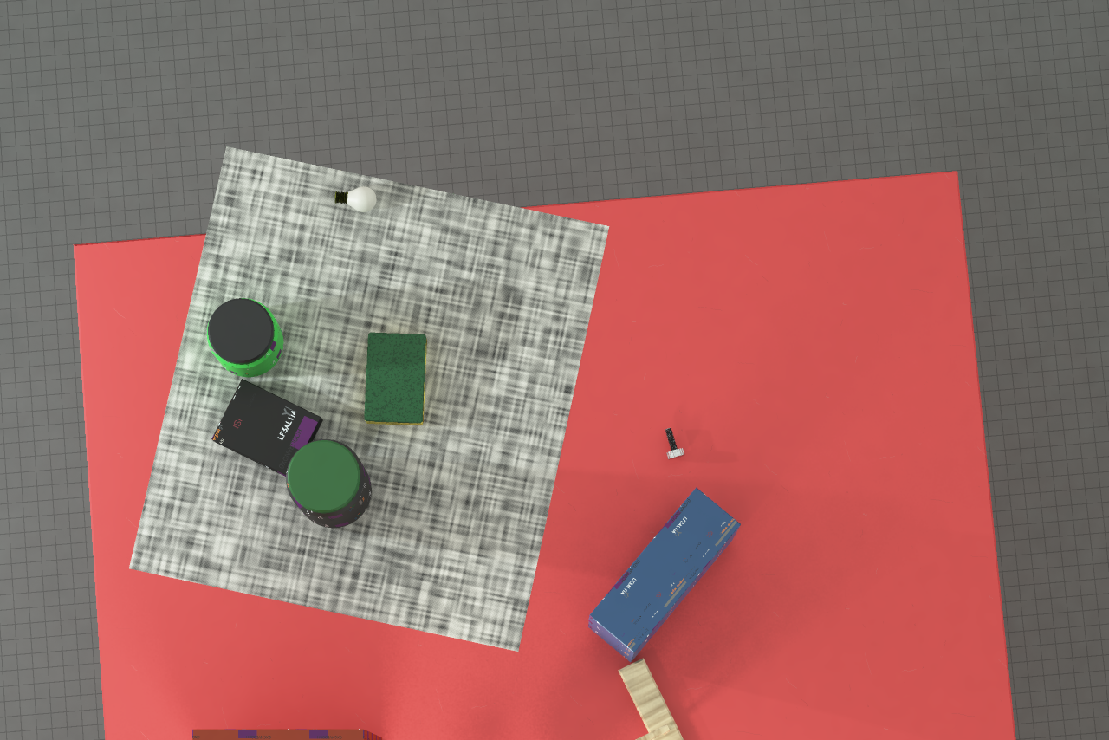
Input: Along the viewing direction, how far away is the box seen at (265, 427), in feet? Return JSON.
Output: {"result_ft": 11.5}
Input: Please determine whether the spot at pixel (374, 163) is closer to the camera than the bulb seen at (358, 198). Return JSON.
Output: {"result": false}
Input: I'm checking: the spot at pixel (660, 571) further than 5.3 feet from the camera? Return JSON.
Output: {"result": true}
Input: Using depth, how far is the bulb seen at (358, 198) from the sponge seen at (395, 379), in feet? Return JSON.
Output: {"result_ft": 0.7}
Input: how far away is the spot at pixel (391, 402) from the camera in this shot
[feet] Return JSON.
Output: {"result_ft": 11.5}
Input: What is the true 3D distance from the box seen at (265, 427) to the spot at pixel (175, 223), in feet? Return JSON.
Output: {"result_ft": 3.1}
Input: how far is it the spot at pixel (374, 163) to the spot at pixel (660, 571)
[feet] Return JSON.
Output: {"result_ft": 4.0}
Input: Can you measure the spot at pixel (265, 366) to the spot at pixel (719, 225), in feet? Return JSON.
Output: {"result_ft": 1.7}
